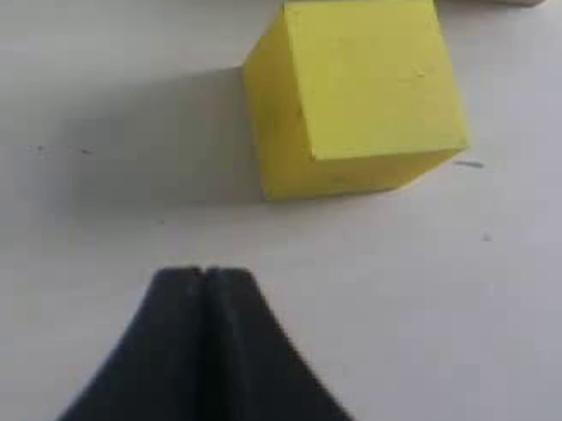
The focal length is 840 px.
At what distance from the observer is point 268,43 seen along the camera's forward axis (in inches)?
12.45

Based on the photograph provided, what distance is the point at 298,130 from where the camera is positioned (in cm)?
29.5

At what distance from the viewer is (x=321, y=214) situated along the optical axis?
1.136 ft

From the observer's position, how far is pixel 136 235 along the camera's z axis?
1.056ft

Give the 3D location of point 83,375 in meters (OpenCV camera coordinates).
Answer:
(-0.070, 0.058, 0.305)

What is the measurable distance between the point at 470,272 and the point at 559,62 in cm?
11.4

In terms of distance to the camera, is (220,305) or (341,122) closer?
(220,305)

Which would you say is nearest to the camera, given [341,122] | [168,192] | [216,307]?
[216,307]

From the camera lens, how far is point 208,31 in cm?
35.2

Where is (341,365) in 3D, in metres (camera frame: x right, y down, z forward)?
(0.022, 0.058, 0.334)

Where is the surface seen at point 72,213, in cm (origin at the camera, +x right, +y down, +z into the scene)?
(-7.9, 0.1, 31.7)

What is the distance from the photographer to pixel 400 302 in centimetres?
34.7

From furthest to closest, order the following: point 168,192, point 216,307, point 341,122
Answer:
point 168,192 → point 341,122 → point 216,307

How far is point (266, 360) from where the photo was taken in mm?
93

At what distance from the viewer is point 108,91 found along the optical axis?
332mm

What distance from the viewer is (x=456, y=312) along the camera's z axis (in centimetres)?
35.3

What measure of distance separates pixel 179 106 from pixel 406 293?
11.8 centimetres

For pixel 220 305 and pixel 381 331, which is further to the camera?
pixel 381 331

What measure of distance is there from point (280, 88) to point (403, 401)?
0.419ft

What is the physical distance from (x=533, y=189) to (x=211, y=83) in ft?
0.48

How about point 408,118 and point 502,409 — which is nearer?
point 408,118

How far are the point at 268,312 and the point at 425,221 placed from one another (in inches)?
10.29

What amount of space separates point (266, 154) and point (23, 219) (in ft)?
0.32
